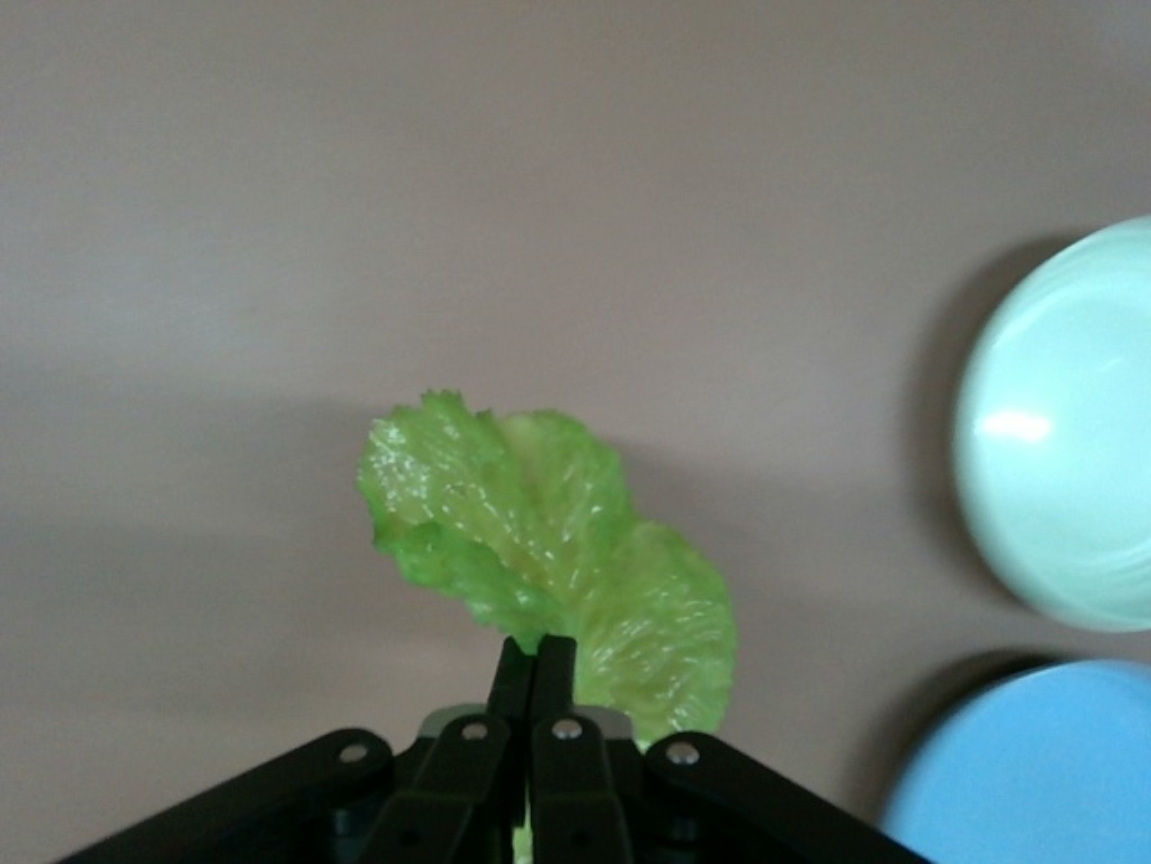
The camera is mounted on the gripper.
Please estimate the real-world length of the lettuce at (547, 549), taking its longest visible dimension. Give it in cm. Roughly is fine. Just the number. 11
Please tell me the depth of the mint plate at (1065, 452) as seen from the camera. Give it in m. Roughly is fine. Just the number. 0.35
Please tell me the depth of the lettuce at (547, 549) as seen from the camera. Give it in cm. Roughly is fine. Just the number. 16
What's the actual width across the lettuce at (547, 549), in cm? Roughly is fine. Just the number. 5
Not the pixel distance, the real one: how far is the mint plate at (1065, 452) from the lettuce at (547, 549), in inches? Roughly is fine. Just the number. 13
